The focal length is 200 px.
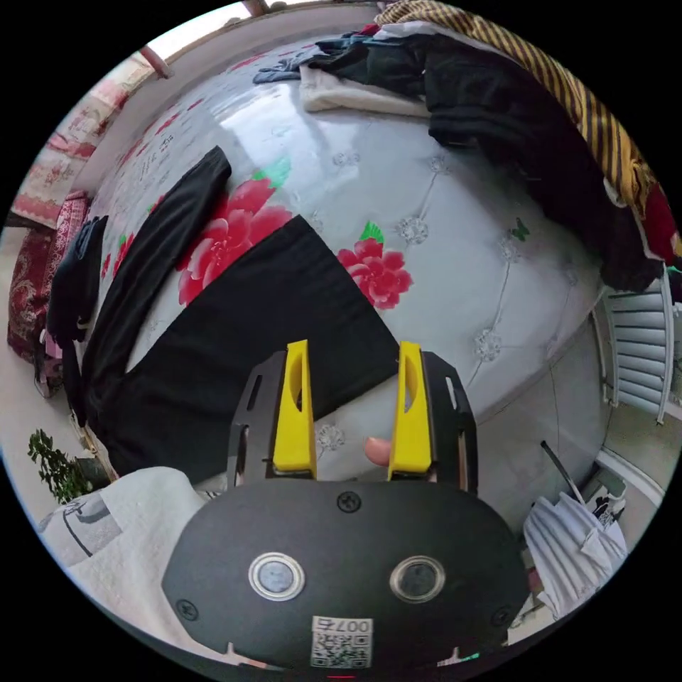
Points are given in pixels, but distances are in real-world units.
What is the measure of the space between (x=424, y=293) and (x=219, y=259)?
24.2 cm

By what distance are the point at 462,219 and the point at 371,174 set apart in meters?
0.12

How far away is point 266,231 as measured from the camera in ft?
0.65

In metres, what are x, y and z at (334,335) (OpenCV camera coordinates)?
(-0.007, -0.012, 0.193)

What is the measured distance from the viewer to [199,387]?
0.22 metres

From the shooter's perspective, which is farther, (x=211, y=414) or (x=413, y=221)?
(x=211, y=414)

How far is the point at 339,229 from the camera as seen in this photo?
0.19m

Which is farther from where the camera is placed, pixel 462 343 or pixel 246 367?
pixel 246 367

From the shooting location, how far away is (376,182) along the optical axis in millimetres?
177

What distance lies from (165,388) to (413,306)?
361 millimetres

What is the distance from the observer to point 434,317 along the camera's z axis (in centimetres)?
17.8

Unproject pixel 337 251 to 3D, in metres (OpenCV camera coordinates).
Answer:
(-0.004, -0.098, 0.188)

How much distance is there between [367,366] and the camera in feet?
0.62

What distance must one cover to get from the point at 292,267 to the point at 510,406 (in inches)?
11.01

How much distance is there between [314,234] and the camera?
190 mm

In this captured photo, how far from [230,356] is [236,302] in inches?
2.47

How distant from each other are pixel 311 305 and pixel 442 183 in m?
0.21

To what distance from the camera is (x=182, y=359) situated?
22.4cm

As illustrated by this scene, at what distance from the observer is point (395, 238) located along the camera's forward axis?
18.0 cm

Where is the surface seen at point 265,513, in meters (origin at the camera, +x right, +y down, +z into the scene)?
(-0.021, 0.045, 0.041)
